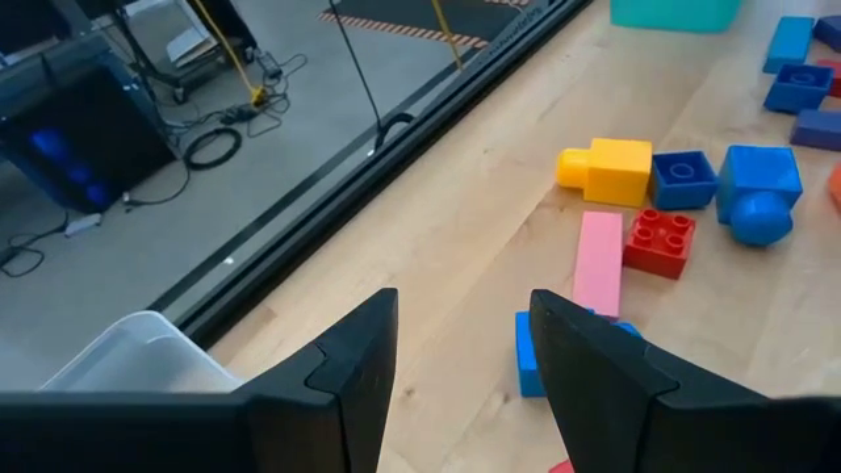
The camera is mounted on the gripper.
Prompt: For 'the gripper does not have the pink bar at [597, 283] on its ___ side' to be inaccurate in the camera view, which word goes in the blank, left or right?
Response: right

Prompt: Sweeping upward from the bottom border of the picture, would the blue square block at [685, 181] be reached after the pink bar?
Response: yes

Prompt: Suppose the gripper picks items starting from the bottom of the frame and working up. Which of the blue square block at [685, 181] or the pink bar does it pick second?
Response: the blue square block

